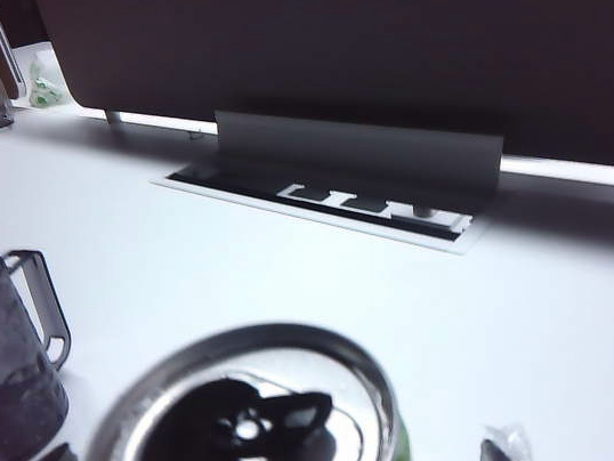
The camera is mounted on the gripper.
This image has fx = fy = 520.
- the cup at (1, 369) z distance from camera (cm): 25.7
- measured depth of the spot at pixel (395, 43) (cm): 48.3
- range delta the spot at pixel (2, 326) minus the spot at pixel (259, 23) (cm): -31.9
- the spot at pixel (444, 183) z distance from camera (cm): 48.4
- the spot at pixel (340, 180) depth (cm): 53.8
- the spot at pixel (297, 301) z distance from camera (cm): 36.5
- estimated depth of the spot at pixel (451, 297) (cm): 34.3
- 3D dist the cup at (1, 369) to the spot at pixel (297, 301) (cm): 17.8
